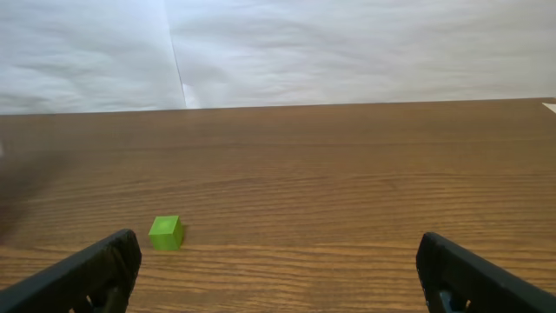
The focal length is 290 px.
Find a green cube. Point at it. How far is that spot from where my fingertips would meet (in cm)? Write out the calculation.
Where the fingertips would meet: at (277, 247), depth ≈ 9.9 cm
Green cube: at (167, 229), depth ≈ 30.9 cm
Forward = object depth - fingertip depth = 30.9 - 9.9 = 21.0 cm
Right of the fingertips ≈ -12.0 cm
Down from the fingertips ≈ 4.6 cm
Total distance = √(forward² + right² + down²) = √(21.0² + (-12.0)² + 4.6²) = 24.6 cm
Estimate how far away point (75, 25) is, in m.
0.56
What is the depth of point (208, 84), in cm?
62.0
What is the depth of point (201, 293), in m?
0.27
